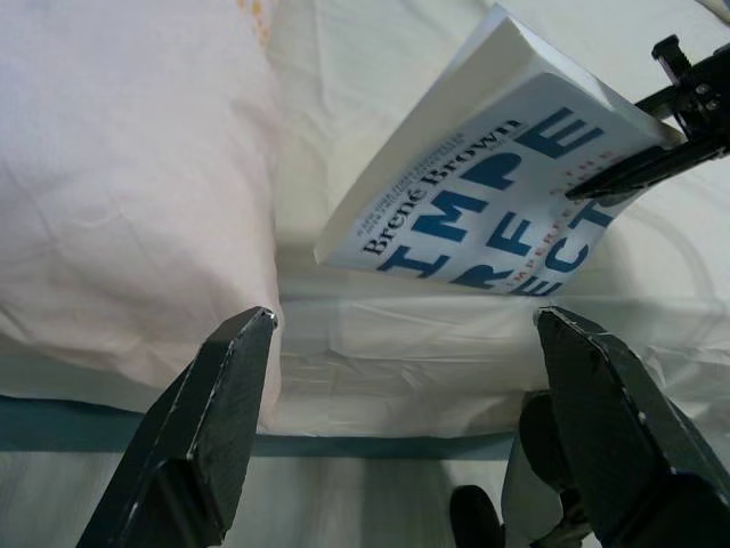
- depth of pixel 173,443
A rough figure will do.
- Its depth is about 3 in.
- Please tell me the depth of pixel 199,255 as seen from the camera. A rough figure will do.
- Around 8 in.
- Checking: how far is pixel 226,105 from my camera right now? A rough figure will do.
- Pixel 226,105 sits about 10 in away.
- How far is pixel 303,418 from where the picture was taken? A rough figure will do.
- 16 in from the camera.
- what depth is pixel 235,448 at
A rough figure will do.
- Estimated at 3 in.
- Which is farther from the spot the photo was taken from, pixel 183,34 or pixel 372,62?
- That's pixel 372,62.
